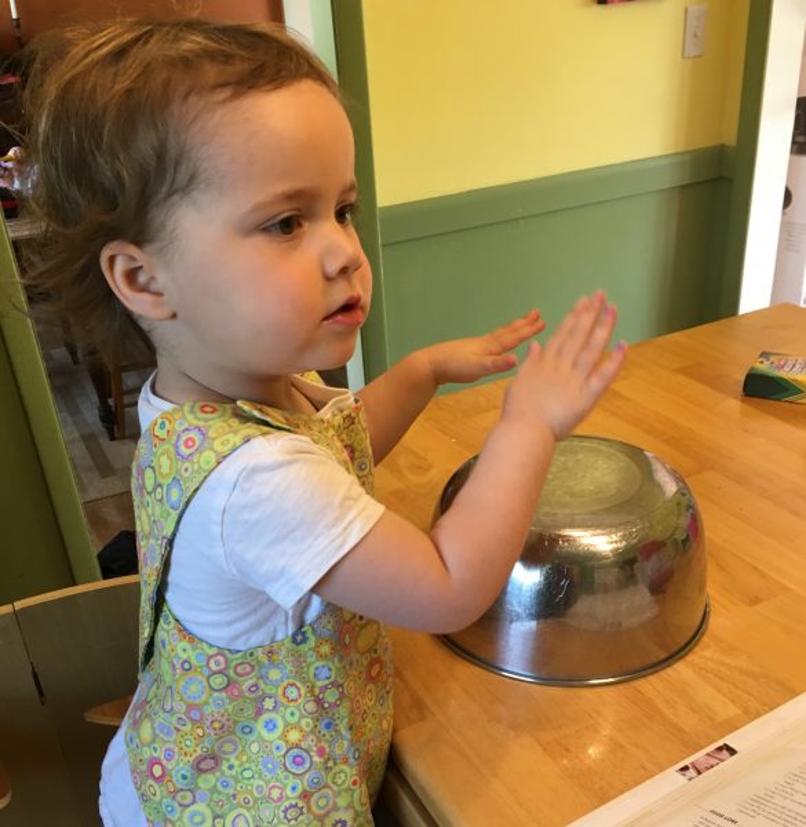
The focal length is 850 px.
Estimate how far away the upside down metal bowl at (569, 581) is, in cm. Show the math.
Endpoints: (647, 450), (512, 678)
Physical size ~ 22.2 cm
Size in pixels = sqrt((647 - 512)**2 + (678 - 450)**2) = 265 px
Depth = focal length * physical size / size in pixels = 850 * 22.2 / 265 = 71.2 cm
